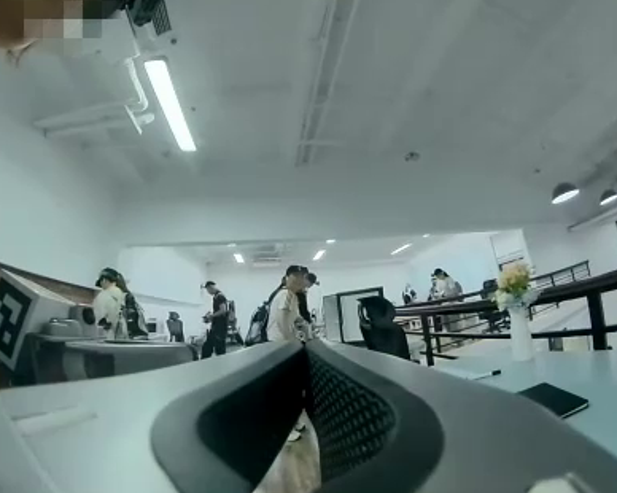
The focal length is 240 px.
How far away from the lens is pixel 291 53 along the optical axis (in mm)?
2016

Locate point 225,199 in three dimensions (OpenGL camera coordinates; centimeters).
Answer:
(-129.0, 71.2, -353.2)

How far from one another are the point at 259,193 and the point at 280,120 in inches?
45.75

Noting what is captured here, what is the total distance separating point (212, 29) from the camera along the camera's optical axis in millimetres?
1617

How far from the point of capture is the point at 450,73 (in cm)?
232.5

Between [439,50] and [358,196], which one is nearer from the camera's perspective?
[439,50]

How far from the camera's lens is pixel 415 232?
378.6 centimetres

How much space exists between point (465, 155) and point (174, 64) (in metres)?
4.853

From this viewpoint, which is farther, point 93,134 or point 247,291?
point 247,291

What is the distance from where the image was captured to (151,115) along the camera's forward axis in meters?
1.873

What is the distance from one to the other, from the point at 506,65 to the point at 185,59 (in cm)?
390.6

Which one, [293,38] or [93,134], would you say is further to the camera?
[93,134]

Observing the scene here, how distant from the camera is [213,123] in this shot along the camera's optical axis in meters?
2.800

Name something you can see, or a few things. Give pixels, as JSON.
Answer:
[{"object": "notebook", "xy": [552, 399]}]

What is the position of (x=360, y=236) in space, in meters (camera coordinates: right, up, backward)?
(0.805, 0.156, -3.679)

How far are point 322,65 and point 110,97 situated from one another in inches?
94.03

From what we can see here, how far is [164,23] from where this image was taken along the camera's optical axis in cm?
106.4

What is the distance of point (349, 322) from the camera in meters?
2.000
